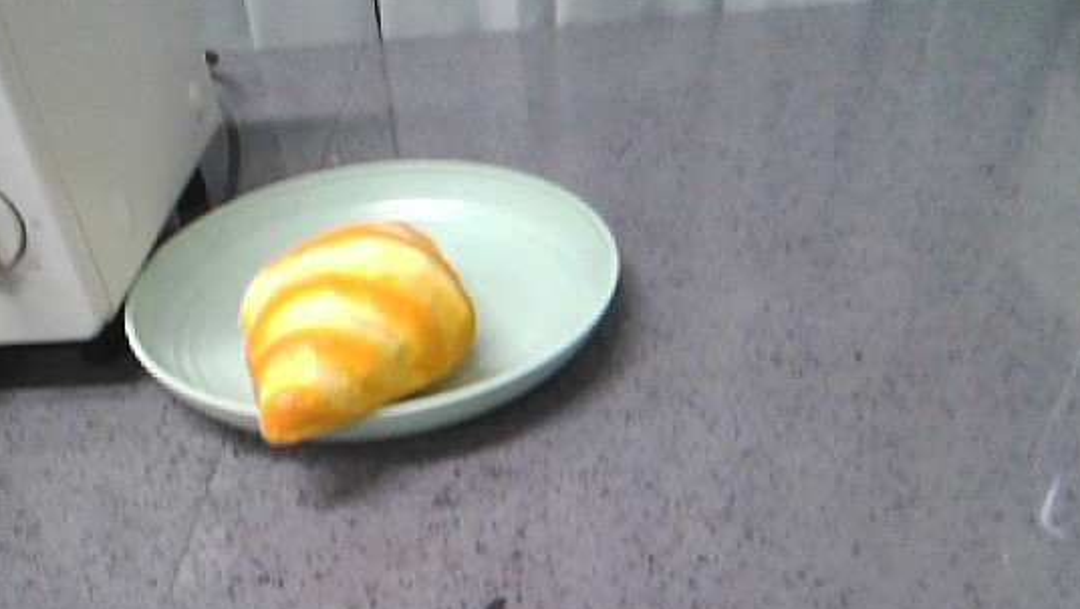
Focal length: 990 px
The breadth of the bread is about eight centimetres.
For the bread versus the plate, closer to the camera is the bread.
